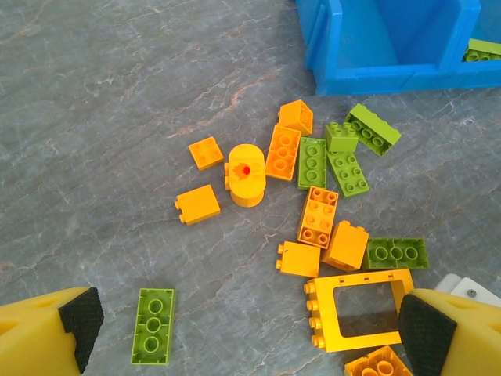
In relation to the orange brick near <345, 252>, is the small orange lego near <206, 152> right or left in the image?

Left.

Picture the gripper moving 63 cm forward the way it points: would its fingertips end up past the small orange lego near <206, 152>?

Yes.

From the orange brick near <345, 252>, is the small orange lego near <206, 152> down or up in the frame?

Up.

